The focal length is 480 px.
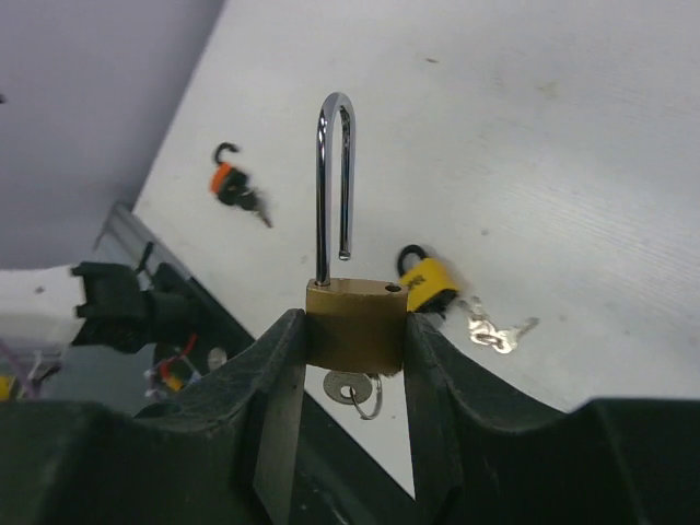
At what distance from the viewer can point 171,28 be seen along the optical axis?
70.4 cm

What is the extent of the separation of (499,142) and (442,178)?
5.8cm

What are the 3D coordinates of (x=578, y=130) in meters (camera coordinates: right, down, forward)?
(0.180, -0.104, 0.367)

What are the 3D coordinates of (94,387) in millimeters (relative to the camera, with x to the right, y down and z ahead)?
(-383, 188, 719)

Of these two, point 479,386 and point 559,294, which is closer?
point 479,386

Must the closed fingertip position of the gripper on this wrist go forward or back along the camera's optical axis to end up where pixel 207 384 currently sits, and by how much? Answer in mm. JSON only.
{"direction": "back", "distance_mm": 61}

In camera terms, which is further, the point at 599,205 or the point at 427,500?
the point at 599,205

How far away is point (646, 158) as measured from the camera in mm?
334

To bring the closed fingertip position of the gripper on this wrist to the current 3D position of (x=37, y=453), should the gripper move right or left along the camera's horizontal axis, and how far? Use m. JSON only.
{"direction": "left", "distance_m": 0.022}

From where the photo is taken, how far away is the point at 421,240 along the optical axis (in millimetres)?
435

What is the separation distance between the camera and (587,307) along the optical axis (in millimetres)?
342

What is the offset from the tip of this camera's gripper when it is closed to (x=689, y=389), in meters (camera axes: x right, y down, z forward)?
(0.218, 0.064, 0.148)

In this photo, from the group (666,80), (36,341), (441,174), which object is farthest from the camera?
(36,341)

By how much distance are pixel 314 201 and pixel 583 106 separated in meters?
0.278

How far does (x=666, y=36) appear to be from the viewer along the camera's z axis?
34.0 centimetres

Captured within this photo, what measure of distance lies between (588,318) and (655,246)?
0.221 ft

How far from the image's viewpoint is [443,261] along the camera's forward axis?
41.8 cm

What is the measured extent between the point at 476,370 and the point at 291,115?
523mm

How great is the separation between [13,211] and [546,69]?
71.2 centimetres

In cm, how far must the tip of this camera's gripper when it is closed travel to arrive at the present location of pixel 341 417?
33.1

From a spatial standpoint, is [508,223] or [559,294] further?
[508,223]

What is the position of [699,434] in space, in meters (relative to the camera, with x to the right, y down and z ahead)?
(0.024, 0.012, 0.032)

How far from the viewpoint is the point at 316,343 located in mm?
143

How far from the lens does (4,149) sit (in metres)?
0.639

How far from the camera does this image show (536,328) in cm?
36.1

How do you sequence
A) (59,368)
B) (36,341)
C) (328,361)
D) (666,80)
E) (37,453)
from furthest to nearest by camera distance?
(59,368) > (36,341) > (666,80) > (328,361) > (37,453)

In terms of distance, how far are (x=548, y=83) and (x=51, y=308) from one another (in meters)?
0.497
